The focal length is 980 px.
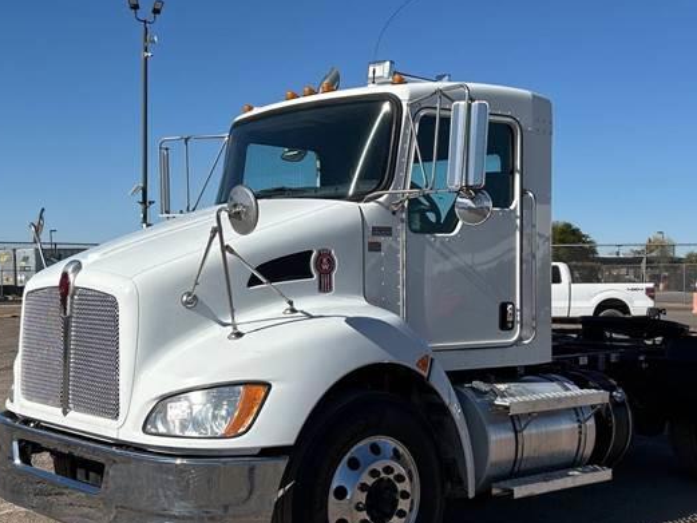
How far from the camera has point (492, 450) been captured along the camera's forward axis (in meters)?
5.26

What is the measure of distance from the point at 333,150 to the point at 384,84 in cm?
49

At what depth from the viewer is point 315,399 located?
173 inches

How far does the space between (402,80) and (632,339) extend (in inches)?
136

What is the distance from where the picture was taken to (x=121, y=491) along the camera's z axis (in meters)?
4.33

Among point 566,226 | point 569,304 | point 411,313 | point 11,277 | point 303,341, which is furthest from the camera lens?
point 566,226

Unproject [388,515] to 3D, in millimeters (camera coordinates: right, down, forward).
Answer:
(196, 1241, 4742)

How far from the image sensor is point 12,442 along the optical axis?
5.12m

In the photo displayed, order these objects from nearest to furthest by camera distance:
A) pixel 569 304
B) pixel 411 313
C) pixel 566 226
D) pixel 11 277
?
1. pixel 411 313
2. pixel 569 304
3. pixel 11 277
4. pixel 566 226

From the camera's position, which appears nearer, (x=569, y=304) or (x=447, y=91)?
(x=447, y=91)

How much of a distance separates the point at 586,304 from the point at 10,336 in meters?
12.9

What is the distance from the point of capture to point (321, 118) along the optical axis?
19.3 feet

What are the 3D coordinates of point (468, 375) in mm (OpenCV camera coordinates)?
(741, 700, 5993)

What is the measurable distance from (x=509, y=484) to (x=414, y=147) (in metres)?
1.92

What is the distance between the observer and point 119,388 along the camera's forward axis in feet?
14.8

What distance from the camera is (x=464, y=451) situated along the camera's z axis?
5.13 metres

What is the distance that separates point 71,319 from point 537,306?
2902 millimetres

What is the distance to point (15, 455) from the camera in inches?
201

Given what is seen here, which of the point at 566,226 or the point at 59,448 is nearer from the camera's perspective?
the point at 59,448

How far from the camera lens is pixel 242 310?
4.76 metres

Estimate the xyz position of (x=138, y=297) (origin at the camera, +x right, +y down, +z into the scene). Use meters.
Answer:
(-0.96, 0.17, 4.49)

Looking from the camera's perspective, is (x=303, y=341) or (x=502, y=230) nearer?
(x=303, y=341)

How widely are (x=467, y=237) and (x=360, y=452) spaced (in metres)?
1.66
